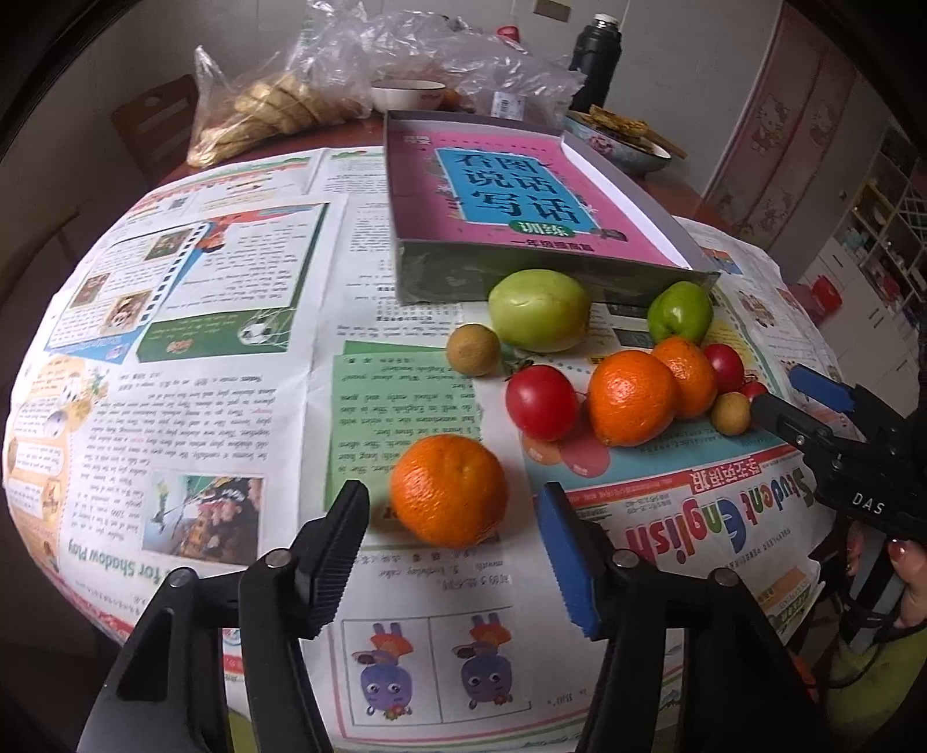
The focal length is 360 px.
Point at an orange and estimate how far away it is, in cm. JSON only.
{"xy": [449, 492], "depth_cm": 10.5}
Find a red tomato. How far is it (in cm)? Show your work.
Location: (542, 404)
Edges: (514, 374), (569, 430)
Apparent size = √((569 − 514)² + (430 − 374)²) = 78 px
Real size ≈ 3.2 cm
Depth = focal length × real size / apparent size = 360 × 3.2 / 78 = 14.8 cm
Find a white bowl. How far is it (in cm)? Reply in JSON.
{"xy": [391, 95], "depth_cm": 34.6}
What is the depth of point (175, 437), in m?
0.126
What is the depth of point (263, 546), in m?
0.112
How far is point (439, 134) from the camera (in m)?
0.336
